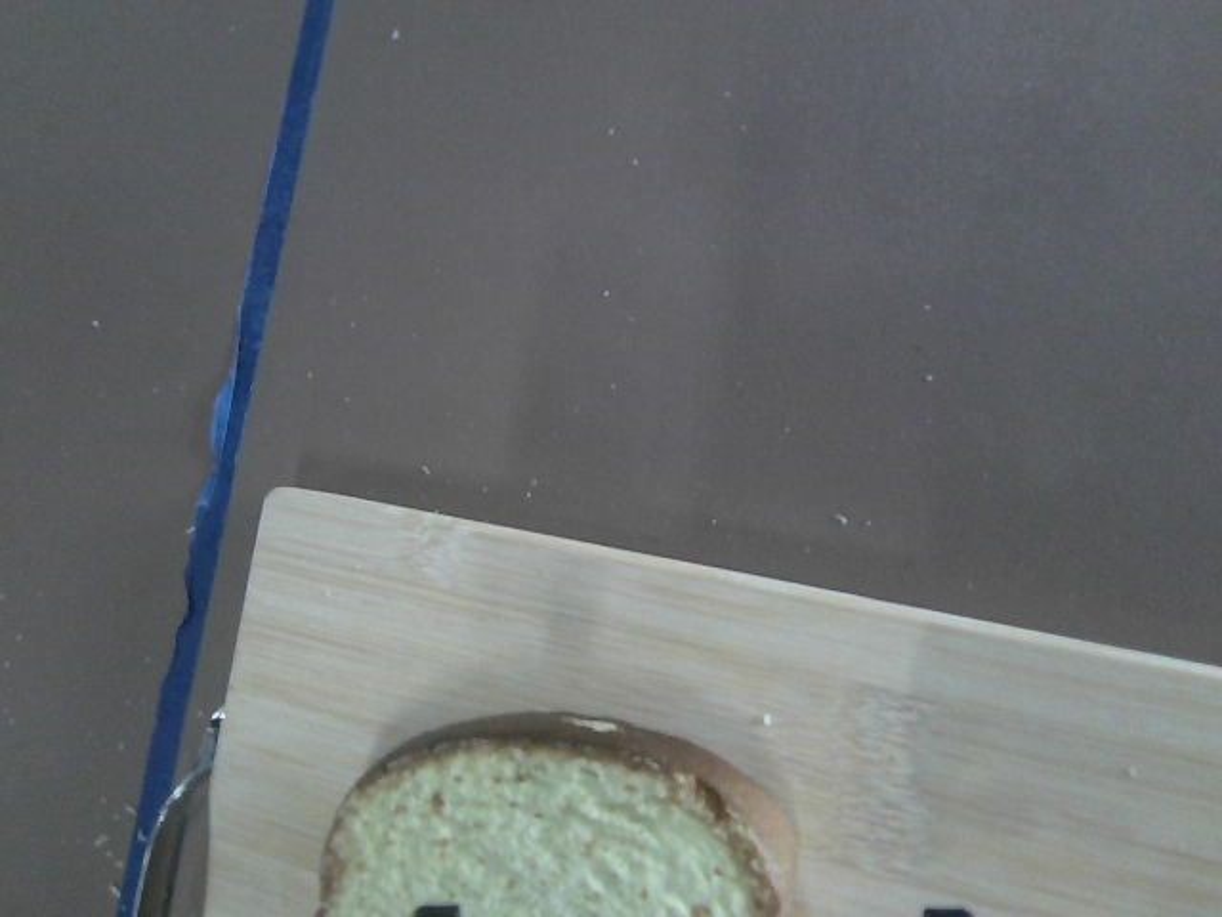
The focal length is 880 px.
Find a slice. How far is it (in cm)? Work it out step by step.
Pixel: (524, 812)
Edge pixels: (338, 815), (783, 815)
Size in pixels = 783 − 338 = 445 px
True size ≈ 9.8 cm
Depth = focal length × true size / size in pixels = 880 × 9.8 / 445 = 19.4 cm
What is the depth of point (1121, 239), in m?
0.197
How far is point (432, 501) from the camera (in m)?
0.239
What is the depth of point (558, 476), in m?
0.230
